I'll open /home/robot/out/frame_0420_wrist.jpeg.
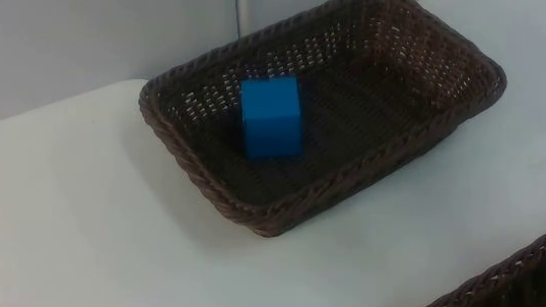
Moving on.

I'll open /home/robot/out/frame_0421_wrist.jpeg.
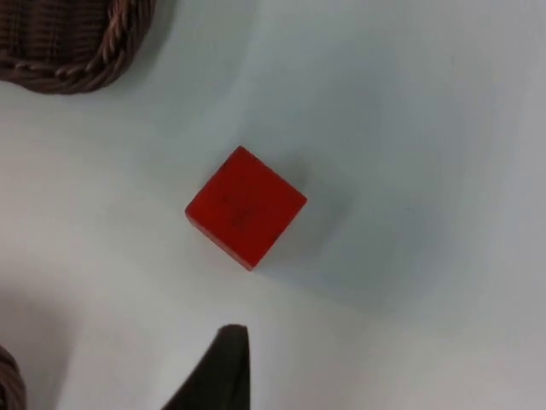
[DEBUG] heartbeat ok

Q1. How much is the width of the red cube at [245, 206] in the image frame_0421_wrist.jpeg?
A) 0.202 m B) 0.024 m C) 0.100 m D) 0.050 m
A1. D)

